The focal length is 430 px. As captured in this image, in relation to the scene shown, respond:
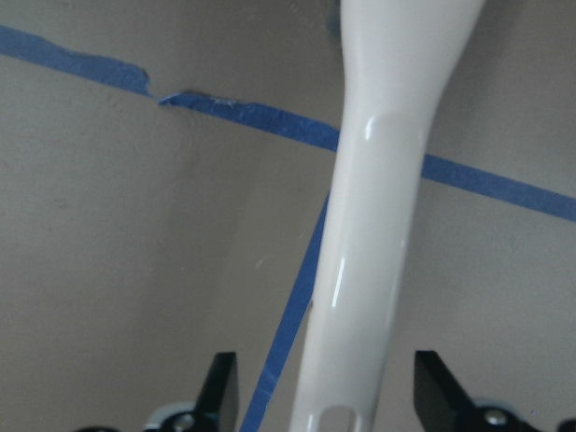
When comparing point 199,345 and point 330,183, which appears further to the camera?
point 199,345

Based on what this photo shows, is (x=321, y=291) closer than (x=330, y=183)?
Yes

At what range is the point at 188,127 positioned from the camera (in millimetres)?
169

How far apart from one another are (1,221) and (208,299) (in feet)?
0.31

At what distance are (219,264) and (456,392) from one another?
11.0 cm

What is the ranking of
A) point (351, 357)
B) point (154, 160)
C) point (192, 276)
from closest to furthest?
point (351, 357), point (154, 160), point (192, 276)

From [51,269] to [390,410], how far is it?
0.610 ft

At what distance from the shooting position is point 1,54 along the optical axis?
157 mm

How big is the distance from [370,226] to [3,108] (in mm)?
146

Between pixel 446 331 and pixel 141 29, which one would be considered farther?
pixel 446 331

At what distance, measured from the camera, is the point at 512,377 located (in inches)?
8.89

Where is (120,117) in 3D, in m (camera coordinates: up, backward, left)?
(0.038, -0.167, 0.064)

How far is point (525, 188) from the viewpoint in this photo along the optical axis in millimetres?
181

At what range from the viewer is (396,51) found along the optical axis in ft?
0.36

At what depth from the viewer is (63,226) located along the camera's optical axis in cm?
18.7

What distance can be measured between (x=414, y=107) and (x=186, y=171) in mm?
98

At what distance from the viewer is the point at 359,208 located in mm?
117

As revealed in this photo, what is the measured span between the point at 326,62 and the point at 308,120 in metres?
0.02

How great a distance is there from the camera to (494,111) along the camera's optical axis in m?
0.17

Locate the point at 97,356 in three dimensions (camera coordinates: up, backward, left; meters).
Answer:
(-0.071, -0.217, 0.095)

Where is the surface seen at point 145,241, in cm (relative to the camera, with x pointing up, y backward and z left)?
(-1.1, -19.0, 6.2)

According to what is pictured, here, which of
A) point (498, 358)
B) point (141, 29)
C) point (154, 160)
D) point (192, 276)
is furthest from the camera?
point (498, 358)

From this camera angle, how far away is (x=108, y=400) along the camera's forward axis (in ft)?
0.76
